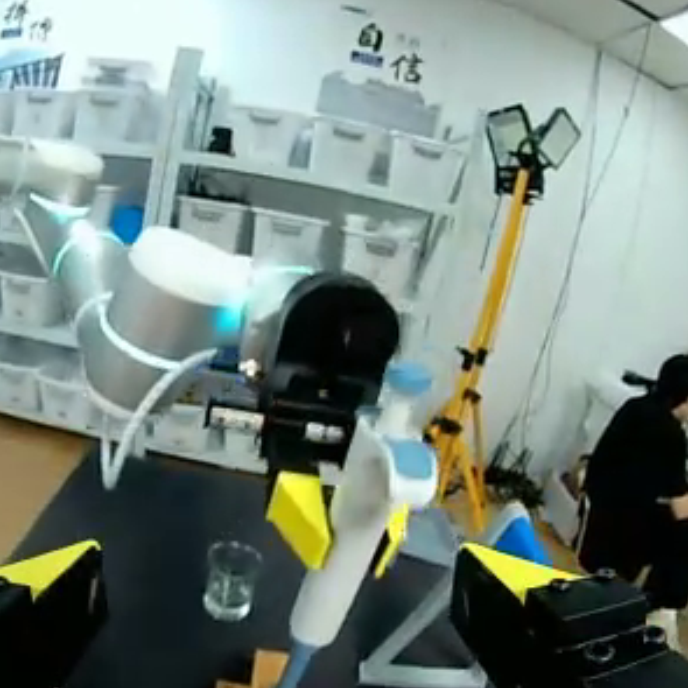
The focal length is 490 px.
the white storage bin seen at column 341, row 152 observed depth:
1769 mm
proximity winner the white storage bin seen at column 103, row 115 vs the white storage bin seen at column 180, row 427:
the white storage bin seen at column 103, row 115
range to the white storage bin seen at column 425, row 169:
1752 mm
